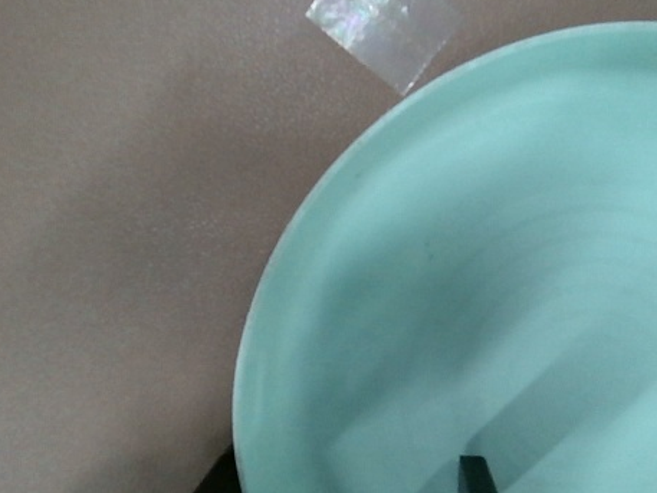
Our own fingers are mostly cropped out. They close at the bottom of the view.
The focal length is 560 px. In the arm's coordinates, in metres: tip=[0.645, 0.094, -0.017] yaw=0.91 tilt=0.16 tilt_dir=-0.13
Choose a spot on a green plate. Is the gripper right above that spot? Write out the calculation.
Green plate: at (571, 282)
Going straight down, the gripper lands at: (353, 482)
Error right in the image ≈ 0.062 m
Error up in the image ≈ 0.059 m
Image right, in the arm's axes = (cos(yaw), sin(yaw)) = (cos(0.91), sin(0.91)) = (0.614, 0.790)
Image up, in the arm's axes = (-sin(yaw), cos(yaw)) = (-0.790, 0.614)
Move = error right × image right + error up × image up = 0.062 × (0.614, 0.790) + 0.059 × (-0.790, 0.614) = (-0.009, 0.085) m
Target = tip + move = (0.645, 0.094) + (-0.009, 0.085) = (0.636, 0.179) m
Distance to move = √((-0.009)² + 0.085²) = 0.085 m
Lined up (within 0.02 m)? 0.085 ≥ 0.02, so no
